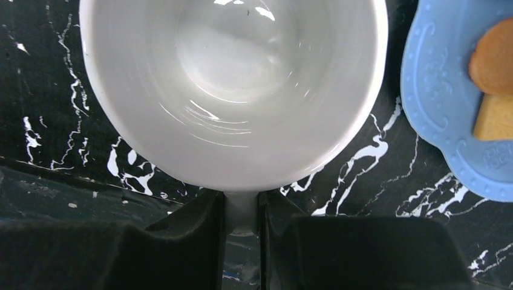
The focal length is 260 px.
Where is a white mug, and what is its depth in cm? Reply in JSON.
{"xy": [236, 81], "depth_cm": 12.9}
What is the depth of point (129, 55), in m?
0.093
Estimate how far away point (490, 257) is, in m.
0.248
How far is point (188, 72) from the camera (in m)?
0.121
